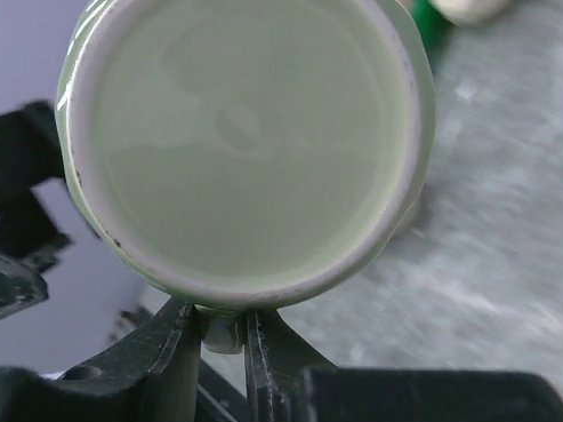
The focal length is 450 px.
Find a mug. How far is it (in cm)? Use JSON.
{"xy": [244, 106], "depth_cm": 9.4}
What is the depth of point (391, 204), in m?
0.098
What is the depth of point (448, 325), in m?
0.405
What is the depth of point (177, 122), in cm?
9.5
